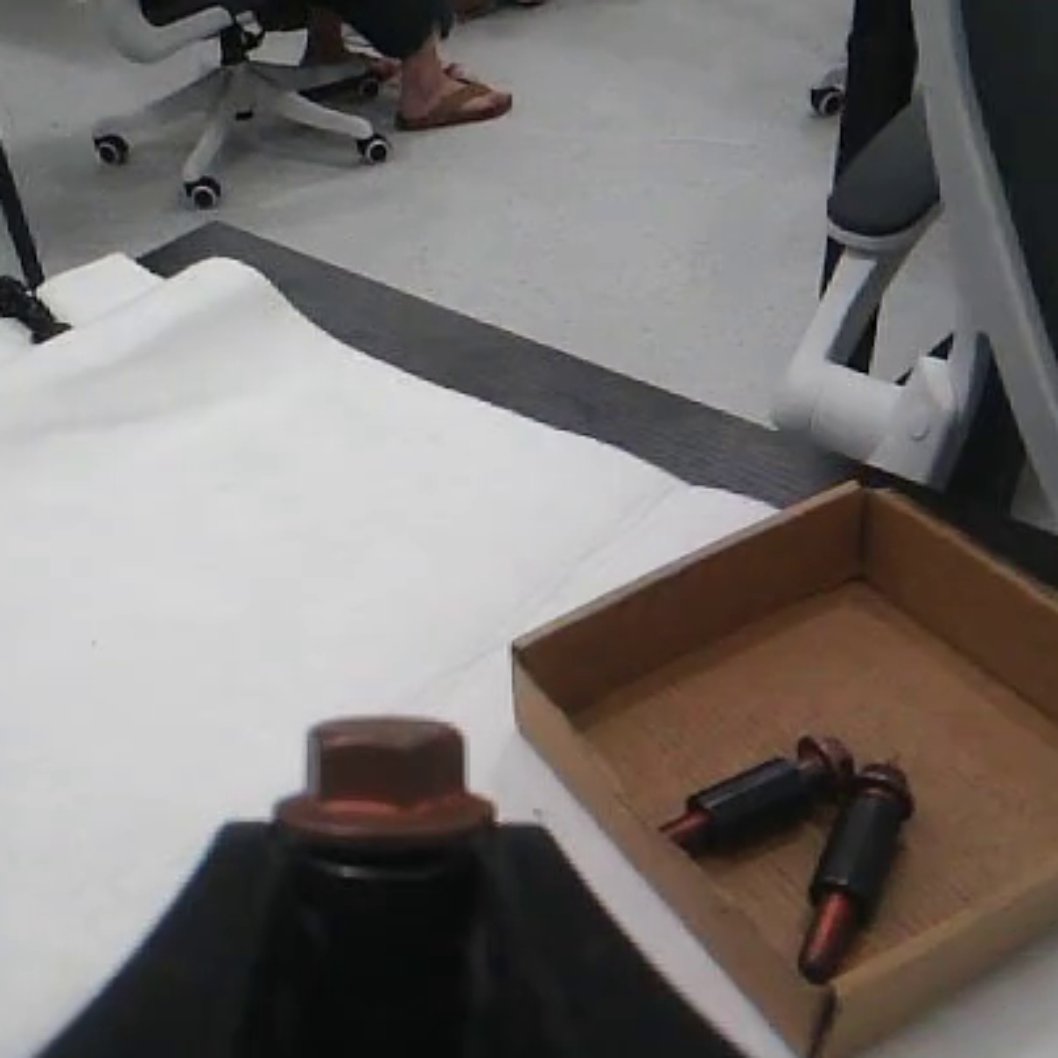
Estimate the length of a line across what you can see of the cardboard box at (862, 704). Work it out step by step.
Physical size ≈ 16.0 cm
Edge pixels: (751, 530), (1017, 946)
Size in the image = √((1017 − 751)² + (946 − 530)²) = 494 px
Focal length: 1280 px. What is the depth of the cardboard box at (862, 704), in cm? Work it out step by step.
Depth = focal length × physical size / size in the image = 1280 × 16.0 / 494 = 41.5 cm
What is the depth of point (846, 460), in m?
0.551
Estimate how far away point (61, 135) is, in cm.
296.8
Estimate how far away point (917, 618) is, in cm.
47.1
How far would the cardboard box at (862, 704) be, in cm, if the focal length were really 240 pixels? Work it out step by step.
Depth = focal length × physical size / size in the image = 240 × 16.0 / 494 = 7.8 cm
